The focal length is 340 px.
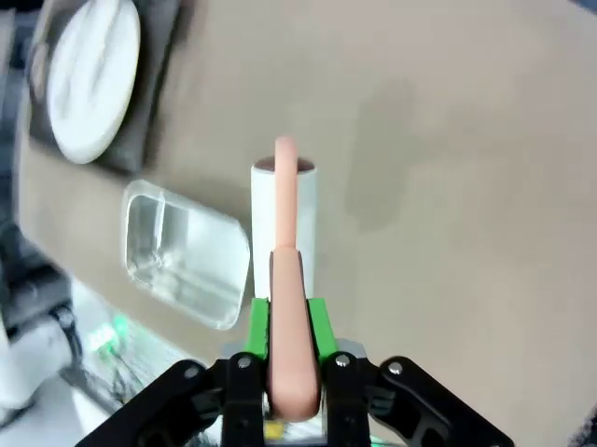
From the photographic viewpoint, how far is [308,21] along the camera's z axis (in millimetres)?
322

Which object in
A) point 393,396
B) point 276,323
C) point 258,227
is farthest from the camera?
point 258,227

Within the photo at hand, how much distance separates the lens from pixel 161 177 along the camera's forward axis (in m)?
0.431

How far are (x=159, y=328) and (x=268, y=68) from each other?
0.417 metres

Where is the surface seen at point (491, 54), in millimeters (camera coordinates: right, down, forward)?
(191, -175, 268)

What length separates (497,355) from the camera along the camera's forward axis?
0.323 metres

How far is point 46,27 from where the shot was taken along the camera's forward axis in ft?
1.554

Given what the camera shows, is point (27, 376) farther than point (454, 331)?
Yes

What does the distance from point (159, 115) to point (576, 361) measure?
0.626 metres

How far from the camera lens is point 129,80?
1.281 ft

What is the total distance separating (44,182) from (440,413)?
752 mm

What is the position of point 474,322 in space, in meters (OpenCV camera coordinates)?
(0.192, 0.102, 0.328)

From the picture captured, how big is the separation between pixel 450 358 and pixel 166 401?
34.4 cm

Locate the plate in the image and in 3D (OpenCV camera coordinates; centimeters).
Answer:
(92, 79), at (-33.0, -24.0, 43.2)

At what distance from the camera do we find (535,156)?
0.274 m

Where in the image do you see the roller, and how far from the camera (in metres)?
(282, 234), 0.192 metres

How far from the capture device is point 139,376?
78.1 cm

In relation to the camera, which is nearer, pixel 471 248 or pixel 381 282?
pixel 471 248

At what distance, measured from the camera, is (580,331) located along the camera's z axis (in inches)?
11.06
